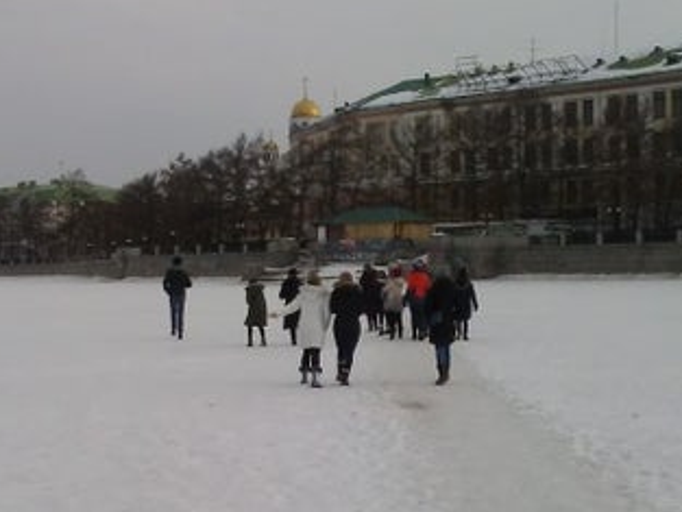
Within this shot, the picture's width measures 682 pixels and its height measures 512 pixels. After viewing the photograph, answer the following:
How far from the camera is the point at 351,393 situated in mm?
17070

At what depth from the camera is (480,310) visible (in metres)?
37.9

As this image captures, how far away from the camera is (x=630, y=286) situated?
180 ft

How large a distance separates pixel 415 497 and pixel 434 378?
29.8 ft

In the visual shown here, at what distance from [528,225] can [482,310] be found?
3593cm

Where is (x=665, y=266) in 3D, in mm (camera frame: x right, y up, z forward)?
(16750, -560, 63581)

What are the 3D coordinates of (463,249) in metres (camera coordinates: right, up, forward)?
(6.93, 0.37, 69.87)

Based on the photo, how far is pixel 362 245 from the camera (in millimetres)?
79448

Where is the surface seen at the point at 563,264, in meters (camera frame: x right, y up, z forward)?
(12.09, -0.47, 66.98)

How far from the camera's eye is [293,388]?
692 inches

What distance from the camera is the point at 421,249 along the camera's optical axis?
75.5m

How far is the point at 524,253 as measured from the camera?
68397 millimetres

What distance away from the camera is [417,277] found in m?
27.4

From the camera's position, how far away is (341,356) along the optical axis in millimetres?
18205
